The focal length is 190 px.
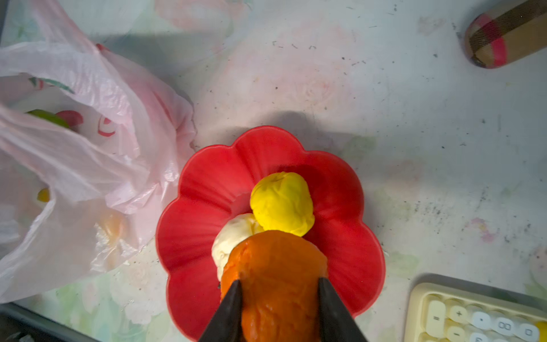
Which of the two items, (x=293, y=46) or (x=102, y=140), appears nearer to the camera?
(x=293, y=46)

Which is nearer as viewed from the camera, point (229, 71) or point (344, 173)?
point (344, 173)

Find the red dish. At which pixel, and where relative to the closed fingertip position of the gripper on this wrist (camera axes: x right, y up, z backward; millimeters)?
(201,225), offset (-102, -10, -165)

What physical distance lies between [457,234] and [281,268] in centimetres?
24.6

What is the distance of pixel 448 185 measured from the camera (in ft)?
0.729

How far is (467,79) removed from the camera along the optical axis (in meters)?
0.226

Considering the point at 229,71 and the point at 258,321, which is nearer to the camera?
the point at 258,321

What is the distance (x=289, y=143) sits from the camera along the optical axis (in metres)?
0.217

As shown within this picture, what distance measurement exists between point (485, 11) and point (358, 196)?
263 millimetres

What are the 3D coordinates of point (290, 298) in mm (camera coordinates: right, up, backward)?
(5, -42, -72)

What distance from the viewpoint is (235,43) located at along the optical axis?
11.44 inches

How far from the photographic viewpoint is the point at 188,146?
0.947 ft

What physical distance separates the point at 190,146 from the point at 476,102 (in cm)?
37.3

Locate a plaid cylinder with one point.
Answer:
(509, 36)

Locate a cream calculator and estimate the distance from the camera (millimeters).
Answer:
(479,316), 187 millimeters

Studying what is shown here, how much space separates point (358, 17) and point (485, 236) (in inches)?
11.46

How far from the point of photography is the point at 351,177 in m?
0.195

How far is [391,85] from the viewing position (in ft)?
0.795

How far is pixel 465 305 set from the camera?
19.5cm

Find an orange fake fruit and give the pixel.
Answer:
(275, 260)

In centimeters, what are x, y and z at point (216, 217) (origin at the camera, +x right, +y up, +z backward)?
(-8.5, -5.2, -26.5)
